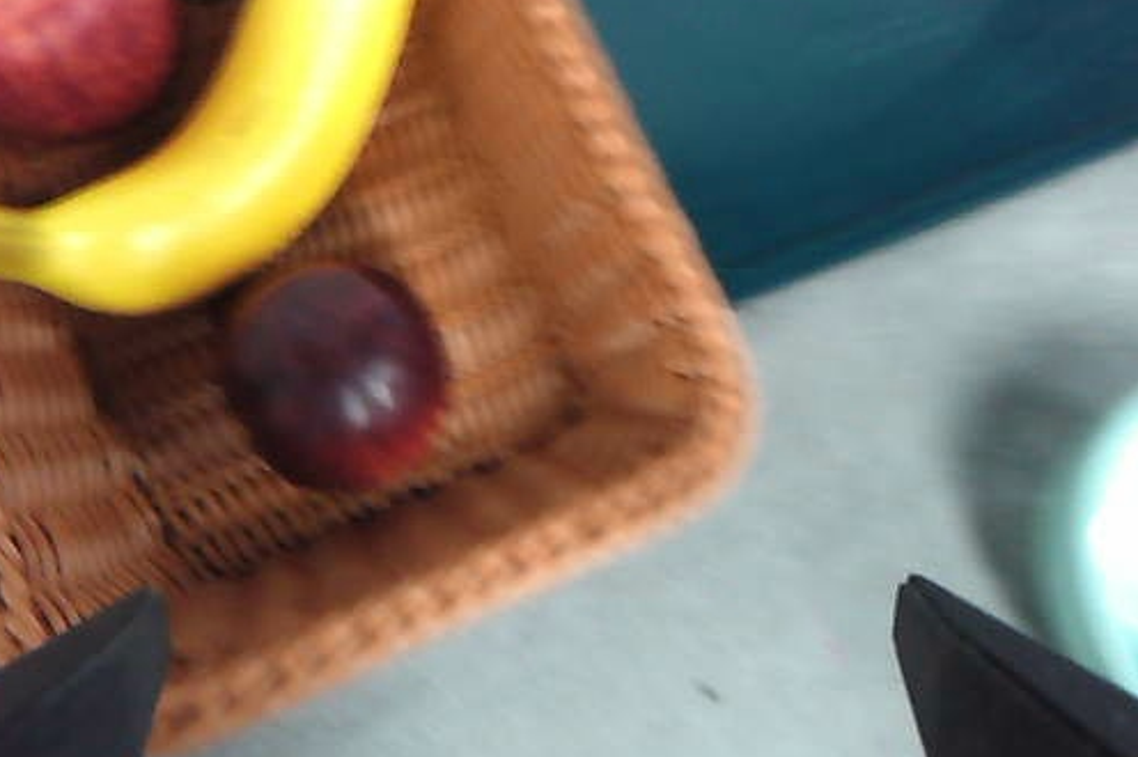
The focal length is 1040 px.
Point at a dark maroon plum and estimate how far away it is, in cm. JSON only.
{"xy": [338, 365], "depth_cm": 25.0}
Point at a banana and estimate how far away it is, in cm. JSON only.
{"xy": [168, 228], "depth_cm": 26.5}
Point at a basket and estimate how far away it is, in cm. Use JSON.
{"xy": [92, 469], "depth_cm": 28.3}
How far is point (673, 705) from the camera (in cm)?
31.5
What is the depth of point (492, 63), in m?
0.311
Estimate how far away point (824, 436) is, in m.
0.339
